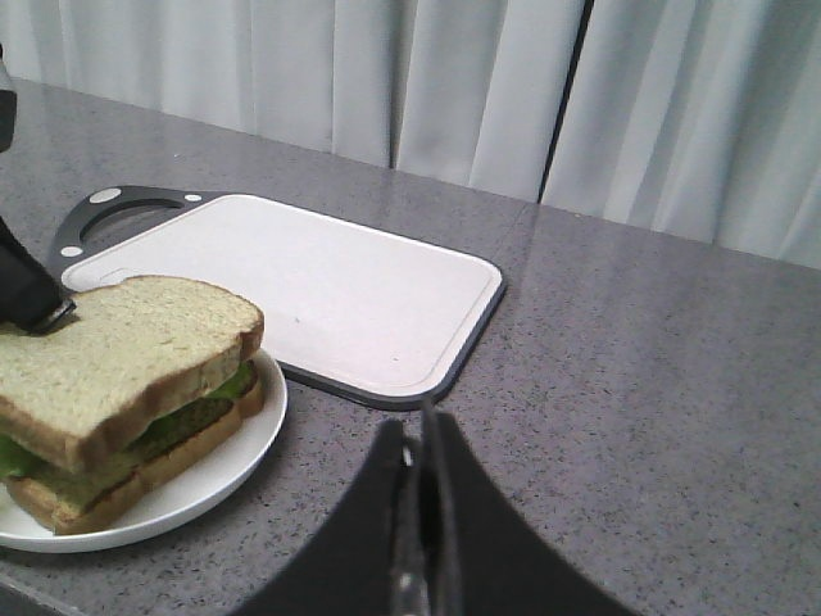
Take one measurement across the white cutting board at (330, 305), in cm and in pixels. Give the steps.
Physical size ~ 31.2 cm
Edges: (113, 246), (473, 345)
Size in pixels = sqrt((473 - 113)**2 + (345 - 246)**2) = 373 px
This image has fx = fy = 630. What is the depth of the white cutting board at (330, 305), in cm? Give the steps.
Distance from the camera = focal length * physical size / size in pixels = 630 * 31.2 / 373 = 52.7 cm
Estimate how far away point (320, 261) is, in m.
0.559
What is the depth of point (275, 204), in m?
0.660
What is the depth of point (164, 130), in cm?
84.7
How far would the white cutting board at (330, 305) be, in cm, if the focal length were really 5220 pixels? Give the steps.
Distance from the camera = focal length * physical size / size in pixels = 5220 * 31.2 / 373 = 436.6 cm
